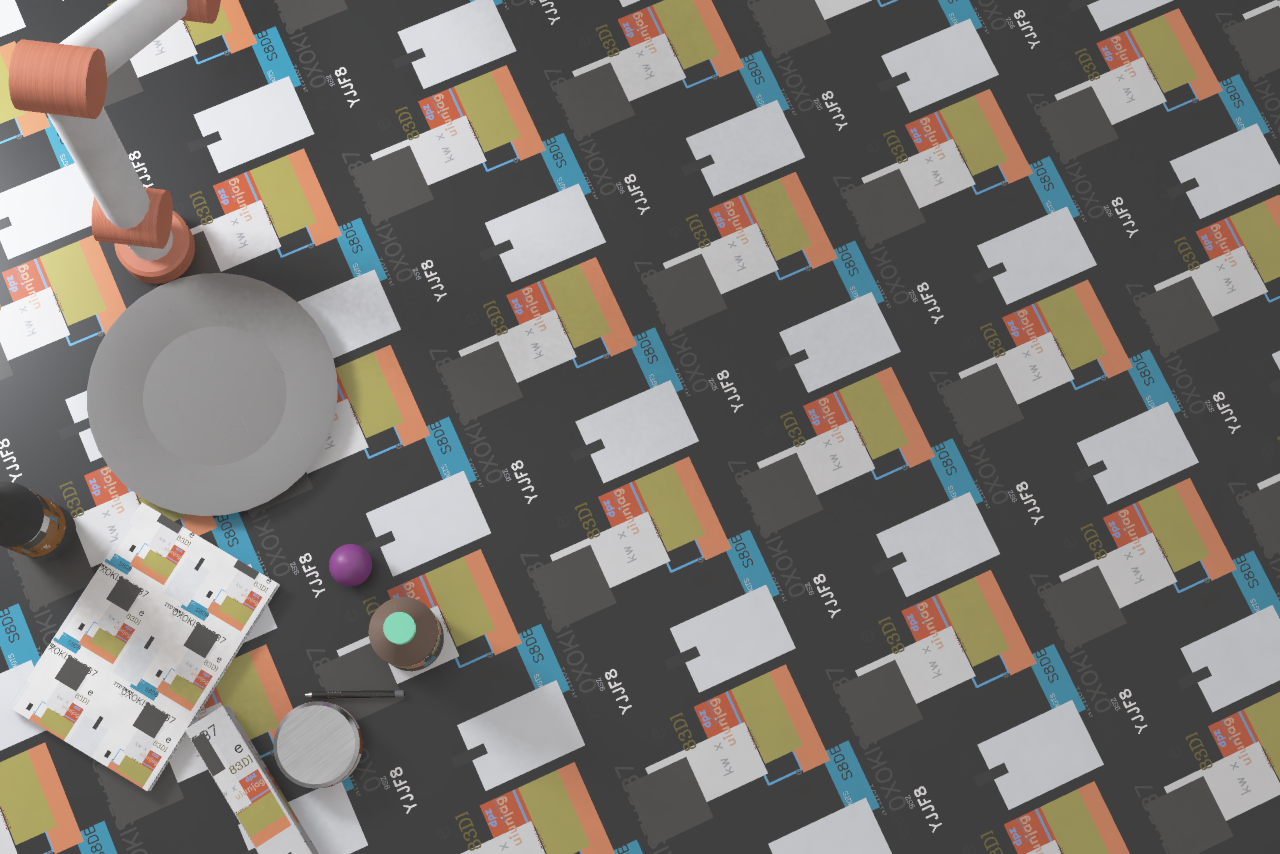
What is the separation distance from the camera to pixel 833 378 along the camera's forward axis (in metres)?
1.898

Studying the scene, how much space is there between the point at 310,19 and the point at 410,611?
67.7 cm

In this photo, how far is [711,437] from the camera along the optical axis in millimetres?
1880

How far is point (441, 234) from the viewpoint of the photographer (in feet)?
6.270

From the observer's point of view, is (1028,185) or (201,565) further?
(1028,185)

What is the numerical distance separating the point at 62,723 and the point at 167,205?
20.75 inches

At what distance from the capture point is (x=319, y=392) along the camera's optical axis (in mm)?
1859

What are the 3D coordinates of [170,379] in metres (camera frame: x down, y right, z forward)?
(-0.049, -0.489, 1.865)

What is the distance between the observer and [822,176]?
1.940 meters

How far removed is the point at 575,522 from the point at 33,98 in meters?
0.682

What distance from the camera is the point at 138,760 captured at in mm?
1781

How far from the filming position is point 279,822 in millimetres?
1749

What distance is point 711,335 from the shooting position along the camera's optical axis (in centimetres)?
190.1

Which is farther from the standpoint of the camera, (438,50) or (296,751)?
(438,50)

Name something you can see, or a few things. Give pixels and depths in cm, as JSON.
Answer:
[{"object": "pen", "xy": [355, 694], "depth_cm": 180.8}, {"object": "bottle", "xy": [406, 634], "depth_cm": 169.4}]

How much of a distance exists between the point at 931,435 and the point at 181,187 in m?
0.840

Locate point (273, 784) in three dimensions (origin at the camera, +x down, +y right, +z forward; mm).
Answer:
(354, -363, 1772)
